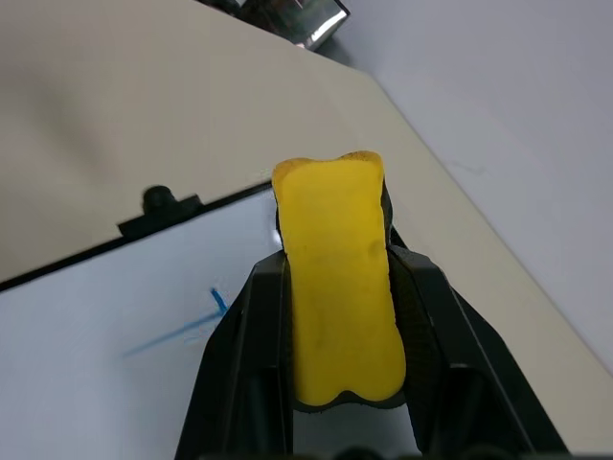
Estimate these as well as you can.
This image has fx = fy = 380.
Input: Looking at this photo, what's the depth of the point at x=349, y=375? Use a full sentence.
Output: Measured from the camera, the point at x=349, y=375 is 0.078 metres away.
Input: I'd like the distance from the camera to the point at x=319, y=198. Use a full sentence.
Output: From where the picture was taken, the point at x=319, y=198 is about 0.092 metres away.
Input: what is distance between the point at x=420, y=410 and the point at x=319, y=198
Use a full sentence.
Output: Measured point to point, the point at x=420, y=410 and the point at x=319, y=198 are 0.050 metres apart.
